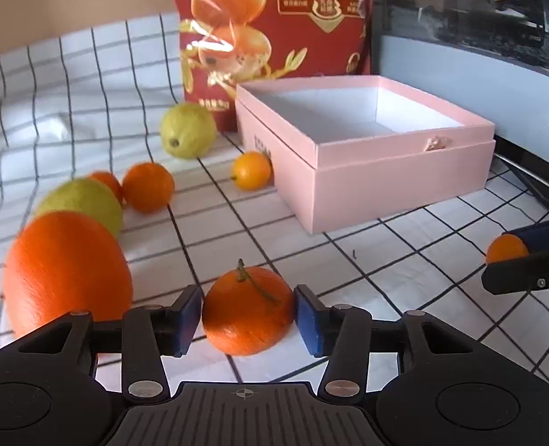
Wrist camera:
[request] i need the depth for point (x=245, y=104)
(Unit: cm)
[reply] 32.8 cm
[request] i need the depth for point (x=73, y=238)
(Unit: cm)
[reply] 13.3 cm
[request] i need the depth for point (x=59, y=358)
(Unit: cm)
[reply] 6.0 cm
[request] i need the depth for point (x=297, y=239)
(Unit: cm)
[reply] 23.5 cm
